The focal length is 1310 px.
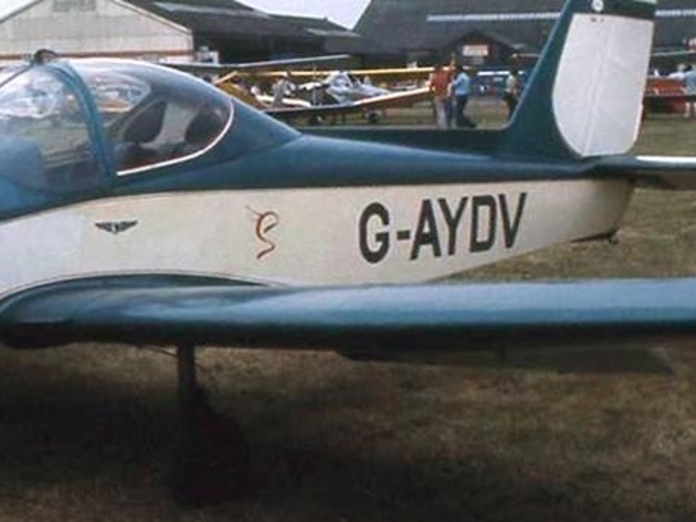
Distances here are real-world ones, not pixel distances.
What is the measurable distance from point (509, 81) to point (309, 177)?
38.5 metres

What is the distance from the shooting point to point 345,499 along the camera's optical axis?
4.73 m

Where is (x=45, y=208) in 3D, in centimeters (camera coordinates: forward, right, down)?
(485, -113, -20)

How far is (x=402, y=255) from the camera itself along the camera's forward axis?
236 inches

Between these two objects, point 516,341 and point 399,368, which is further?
point 399,368

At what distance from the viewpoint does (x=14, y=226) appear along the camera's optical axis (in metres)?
4.76

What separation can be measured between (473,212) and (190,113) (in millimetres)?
1606

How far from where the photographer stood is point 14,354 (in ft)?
23.3

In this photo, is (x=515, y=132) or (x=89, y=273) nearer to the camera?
(x=89, y=273)

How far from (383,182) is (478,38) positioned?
6615 cm

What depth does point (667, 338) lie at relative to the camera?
3203mm

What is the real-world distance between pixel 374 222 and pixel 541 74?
1.80m

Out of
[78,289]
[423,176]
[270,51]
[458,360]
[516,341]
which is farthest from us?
[270,51]

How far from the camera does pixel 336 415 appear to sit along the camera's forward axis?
5.90m

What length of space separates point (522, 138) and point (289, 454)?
241 cm

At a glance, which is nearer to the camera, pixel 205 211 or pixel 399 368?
pixel 205 211

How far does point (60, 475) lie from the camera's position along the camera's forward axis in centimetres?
506

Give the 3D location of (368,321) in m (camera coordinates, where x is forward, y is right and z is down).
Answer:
(3.76, 0.06, 0.17)

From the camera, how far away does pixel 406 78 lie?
150 feet

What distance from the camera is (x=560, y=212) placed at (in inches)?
271

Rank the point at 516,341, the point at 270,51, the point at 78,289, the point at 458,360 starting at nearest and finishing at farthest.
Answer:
the point at 516,341
the point at 458,360
the point at 78,289
the point at 270,51

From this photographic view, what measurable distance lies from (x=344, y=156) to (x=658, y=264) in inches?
191

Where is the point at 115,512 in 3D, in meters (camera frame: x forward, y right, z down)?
(4.63, -0.82, 0.88)
